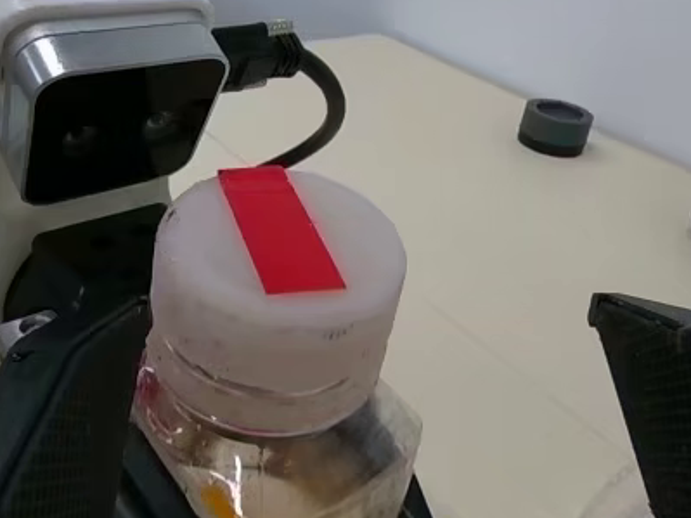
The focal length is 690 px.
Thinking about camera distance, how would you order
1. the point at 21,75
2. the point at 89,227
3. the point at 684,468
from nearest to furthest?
the point at 684,468 < the point at 21,75 < the point at 89,227

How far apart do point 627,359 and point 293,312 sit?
47mm

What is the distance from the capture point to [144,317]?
0.093 meters

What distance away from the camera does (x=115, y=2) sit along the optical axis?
0.422 ft

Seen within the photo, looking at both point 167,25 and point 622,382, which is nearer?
point 622,382

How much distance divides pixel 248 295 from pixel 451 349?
30.5 cm

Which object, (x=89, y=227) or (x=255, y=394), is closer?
(x=255, y=394)

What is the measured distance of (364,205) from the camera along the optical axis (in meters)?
0.123

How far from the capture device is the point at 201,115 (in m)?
0.150

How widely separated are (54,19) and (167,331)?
0.064 metres

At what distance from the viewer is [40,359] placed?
0.236 feet

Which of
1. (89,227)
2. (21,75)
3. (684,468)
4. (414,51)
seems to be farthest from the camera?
(414,51)

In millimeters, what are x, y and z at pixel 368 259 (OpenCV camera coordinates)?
(3, 0, 110)

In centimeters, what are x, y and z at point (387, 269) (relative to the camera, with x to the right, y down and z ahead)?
(0.6, 0.2, 10.8)

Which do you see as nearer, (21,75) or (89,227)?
(21,75)

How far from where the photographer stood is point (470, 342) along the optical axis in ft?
1.309

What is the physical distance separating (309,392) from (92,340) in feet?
0.123

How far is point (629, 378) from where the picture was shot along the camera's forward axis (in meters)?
0.096

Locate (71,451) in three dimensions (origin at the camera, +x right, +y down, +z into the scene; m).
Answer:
(-0.029, 0.020, 0.069)

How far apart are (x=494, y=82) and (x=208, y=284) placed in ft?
2.699

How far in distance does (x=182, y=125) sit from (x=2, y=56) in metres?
0.040

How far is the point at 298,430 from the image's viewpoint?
10.9 centimetres

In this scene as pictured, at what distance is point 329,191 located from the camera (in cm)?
12.5
